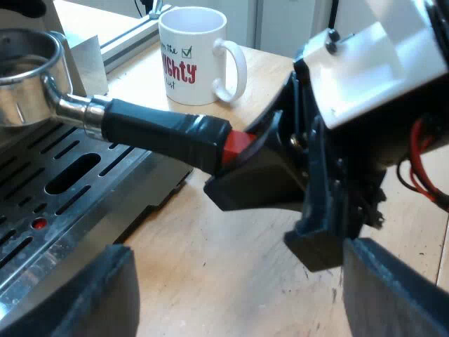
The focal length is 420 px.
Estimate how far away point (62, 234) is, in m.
0.308
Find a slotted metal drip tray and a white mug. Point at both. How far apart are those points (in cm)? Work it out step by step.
Slotted metal drip tray: at (58, 171), depth: about 35.7 cm
White mug: at (200, 60), depth: about 50.0 cm
Difference in the image plane: about 17.2 cm
Depth difference = 50.0 - 35.7 = 14.3 cm
Total distance = sqrt(difference in the image plane^2 + depth difference^2) = sqrt(17.2^2 + 14.3^2) = 22.4 cm
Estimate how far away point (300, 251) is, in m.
0.156
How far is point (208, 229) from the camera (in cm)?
38.9
